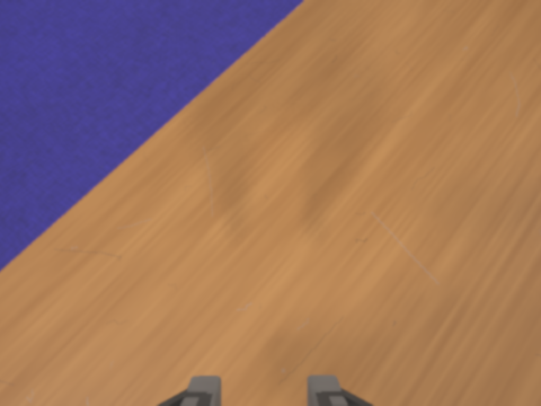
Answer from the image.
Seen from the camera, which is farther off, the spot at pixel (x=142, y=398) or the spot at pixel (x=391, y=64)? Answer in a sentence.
The spot at pixel (x=391, y=64) lies farther out.
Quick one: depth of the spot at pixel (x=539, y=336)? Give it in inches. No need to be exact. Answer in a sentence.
That's 8 inches.
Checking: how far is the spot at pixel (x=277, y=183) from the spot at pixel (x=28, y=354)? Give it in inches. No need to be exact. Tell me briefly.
About 5 inches.
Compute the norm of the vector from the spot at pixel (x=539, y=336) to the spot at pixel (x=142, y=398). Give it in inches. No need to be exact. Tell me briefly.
Roughly 7 inches.
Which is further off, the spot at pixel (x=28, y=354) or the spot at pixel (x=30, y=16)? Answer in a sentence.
The farther one is the spot at pixel (x=30, y=16).
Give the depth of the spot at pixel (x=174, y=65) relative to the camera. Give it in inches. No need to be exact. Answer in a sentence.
It's 55 inches away.
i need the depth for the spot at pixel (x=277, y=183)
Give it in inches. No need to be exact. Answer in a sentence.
I'd say 9 inches.
